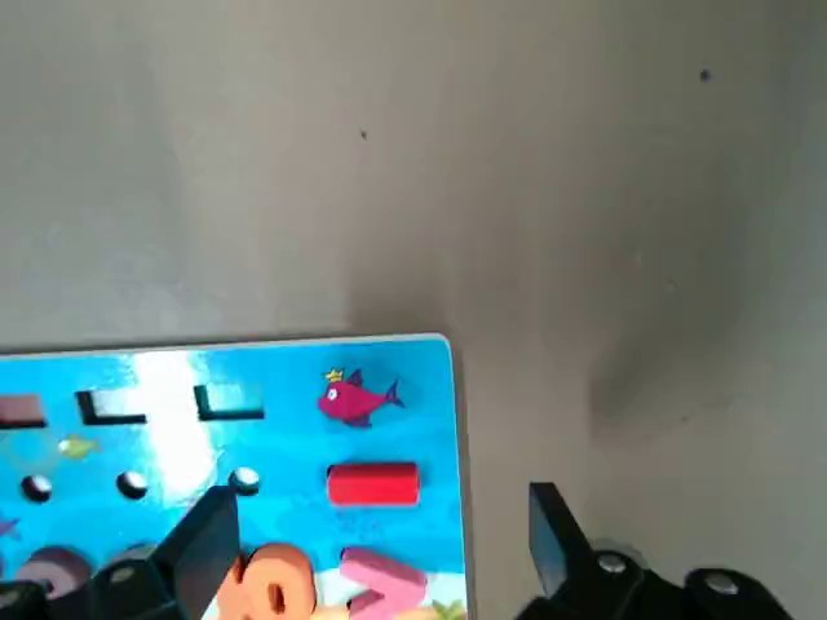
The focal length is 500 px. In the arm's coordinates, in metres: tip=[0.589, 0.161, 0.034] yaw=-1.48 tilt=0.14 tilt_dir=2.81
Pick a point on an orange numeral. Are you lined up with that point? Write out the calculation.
Orange numeral: pixel (257, 583)
Where the gripper would land: (396, 443)
Error right in the picture ≈ -0.055 m
Error up in the picture ≈ -0.058 m
Picture right, in the arm's axes = (cos(yaw), sin(yaw)) = (cos(-1.48), sin(-1.48)) = (0.091, -0.996)
Picture up, in the arm's axes = (-sin(yaw), cos(yaw)) = (0.996, 0.091)
Move = error right × picture right + error up × picture up = -0.055 × (0.091, -0.996) + (-0.058) × (0.996, 0.091) = (-0.063, 0.050) m
Goal = tip + move = (0.589, 0.161) + (-0.063, 0.050) = (0.526, 0.211) m
Length of the move = √((-0.063)² + 0.050²) = 0.080 m
Lined up (within 0.02 m)? 0.080 ≥ 0.02, so no
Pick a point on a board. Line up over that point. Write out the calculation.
Board: pixel (257, 375)
Where the gripper would land: (396, 443)
Error right in the picture ≈ -0.049 m
Error up in the picture ≈ 0.026 m
Picture right, in the arm's axes = (cos(yaw), sin(yaw)) = (cos(-1.48), sin(-1.48)) = (0.091, -0.996)
Picture up, in the arm's axes = (-sin(yaw), cos(yaw)) = (0.996, 0.091)
Move = error right × picture right + error up × picture up = -0.049 × (0.091, -0.996) + 0.026 × (0.996, 0.091) = (0.021, 0.051) m
Goal = tip + move = (0.589, 0.161) + (0.021, 0.051) = (0.610, 0.212) m
Length of the move = √(0.021² + 0.051²) = 0.055 m
Lined up to begin with (within 0.02 m)? 0.055 ≥ 0.02, so no
